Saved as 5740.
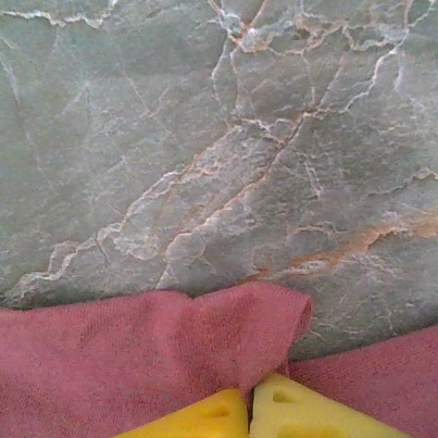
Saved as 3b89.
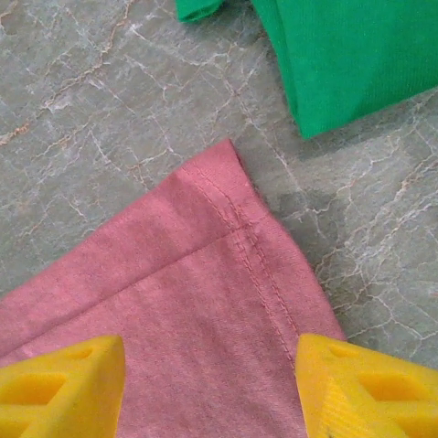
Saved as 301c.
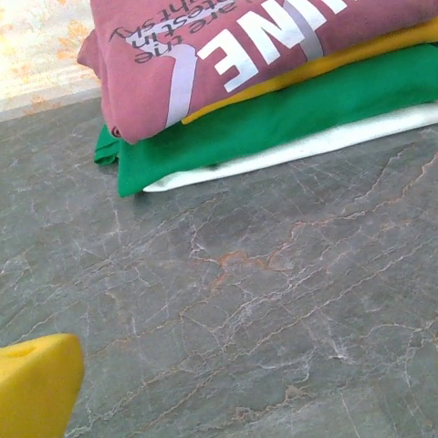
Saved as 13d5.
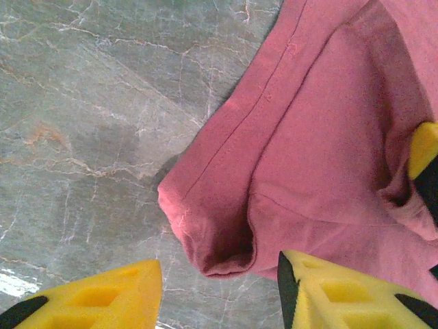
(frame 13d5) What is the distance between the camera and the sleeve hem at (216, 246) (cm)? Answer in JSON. {"value_cm": 16.3}
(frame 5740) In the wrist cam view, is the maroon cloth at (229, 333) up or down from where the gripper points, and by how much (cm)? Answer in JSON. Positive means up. {"up_cm": 1.6}
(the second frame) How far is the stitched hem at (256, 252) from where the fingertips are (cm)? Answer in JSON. {"value_cm": 4.2}
